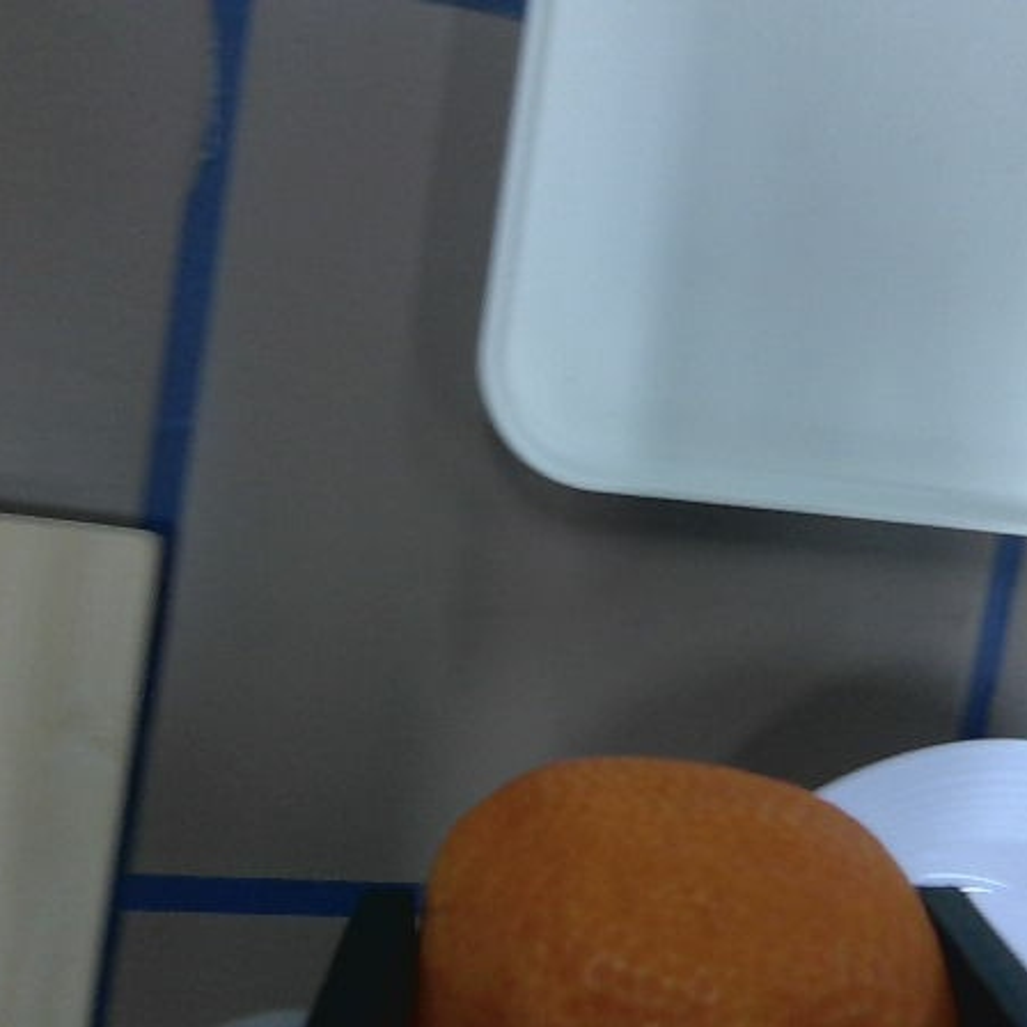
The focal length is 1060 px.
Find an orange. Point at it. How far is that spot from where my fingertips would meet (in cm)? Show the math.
Where the fingertips would meet: pixel (654, 935), depth ≈ 16.0 cm
Orange: pixel (654, 929), depth ≈ 12.8 cm
Ahead = object depth − fingertip depth = 12.8 − 16.0 = -3.2 cm
Right of the fingertips ≈ -0.3 cm
Down from the fingertips ≈ -1.2 cm
Straight-line distance = √(ahead² + right² + down²) = √((-3.2)² + (-0.3)² + (-1.2)²) = 3.4 cm
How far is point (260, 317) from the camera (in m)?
0.269
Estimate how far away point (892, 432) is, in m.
0.306
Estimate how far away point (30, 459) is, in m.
0.260
